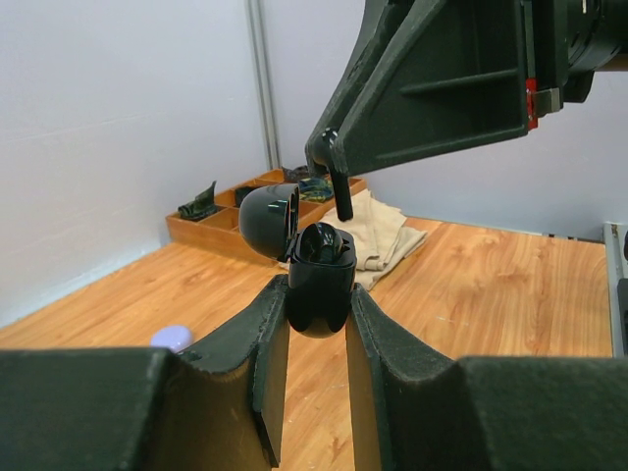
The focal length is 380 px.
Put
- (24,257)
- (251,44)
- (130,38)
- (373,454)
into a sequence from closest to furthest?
(373,454) < (24,257) < (130,38) < (251,44)

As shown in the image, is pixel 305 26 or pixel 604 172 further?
pixel 305 26

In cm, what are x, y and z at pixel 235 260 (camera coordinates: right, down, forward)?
(-14.7, 3.7, 66.2)

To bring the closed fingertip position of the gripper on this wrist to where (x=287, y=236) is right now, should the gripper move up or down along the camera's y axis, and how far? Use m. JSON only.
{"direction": "up", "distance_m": 0.019}

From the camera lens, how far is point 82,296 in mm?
592

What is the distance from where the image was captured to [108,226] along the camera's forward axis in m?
0.670

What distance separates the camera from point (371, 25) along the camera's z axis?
15.5 centimetres

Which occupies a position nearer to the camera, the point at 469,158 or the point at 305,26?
the point at 469,158

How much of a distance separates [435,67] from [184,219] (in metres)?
0.668

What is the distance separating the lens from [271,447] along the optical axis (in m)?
0.096

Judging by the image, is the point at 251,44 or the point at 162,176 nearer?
the point at 162,176

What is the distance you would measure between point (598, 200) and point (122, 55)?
86.0 cm

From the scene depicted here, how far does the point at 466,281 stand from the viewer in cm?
54.7

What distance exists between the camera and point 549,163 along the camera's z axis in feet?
2.242

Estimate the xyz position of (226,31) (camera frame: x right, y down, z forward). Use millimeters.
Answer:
(-202, -445, 817)

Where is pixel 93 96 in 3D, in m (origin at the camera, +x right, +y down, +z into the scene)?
(-0.366, -0.230, 0.612)

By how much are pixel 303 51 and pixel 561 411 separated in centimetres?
92.5

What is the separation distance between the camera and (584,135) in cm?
64.1

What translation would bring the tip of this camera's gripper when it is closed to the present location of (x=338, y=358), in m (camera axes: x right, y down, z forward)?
(0.021, 0.115, 0.279)

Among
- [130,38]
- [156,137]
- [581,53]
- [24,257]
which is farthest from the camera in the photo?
[156,137]

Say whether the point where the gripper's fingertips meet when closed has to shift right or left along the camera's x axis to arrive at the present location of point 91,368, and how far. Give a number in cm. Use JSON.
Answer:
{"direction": "left", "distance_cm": 1.9}

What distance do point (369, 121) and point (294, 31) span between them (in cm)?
82.9

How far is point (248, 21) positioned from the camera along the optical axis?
861 mm

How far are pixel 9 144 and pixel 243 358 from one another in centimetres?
64.0

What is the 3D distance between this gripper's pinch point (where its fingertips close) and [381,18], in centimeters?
10.9

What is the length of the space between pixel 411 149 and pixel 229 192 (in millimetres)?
762

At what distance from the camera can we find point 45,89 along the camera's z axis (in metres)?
0.555
